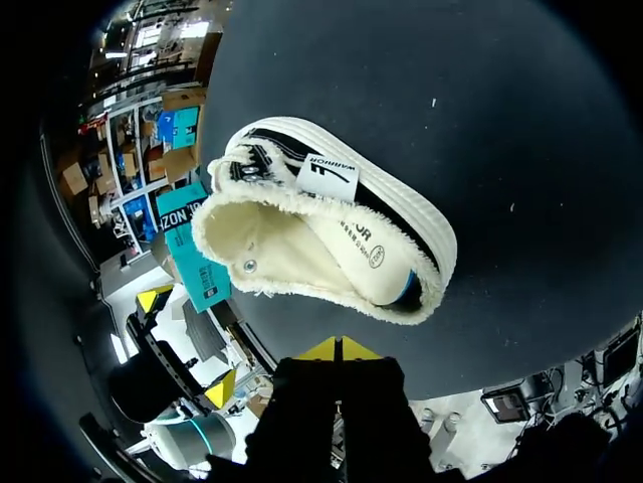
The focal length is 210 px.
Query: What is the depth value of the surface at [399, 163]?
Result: Roughly 13.4cm from the viewpoint.
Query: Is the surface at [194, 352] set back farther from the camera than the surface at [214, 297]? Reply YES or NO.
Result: YES.
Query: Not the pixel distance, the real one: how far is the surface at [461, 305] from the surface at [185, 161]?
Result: About 179.6cm.
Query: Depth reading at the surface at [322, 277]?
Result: It's 15.5cm away.
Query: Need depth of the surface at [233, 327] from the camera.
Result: Roughly 122.3cm.
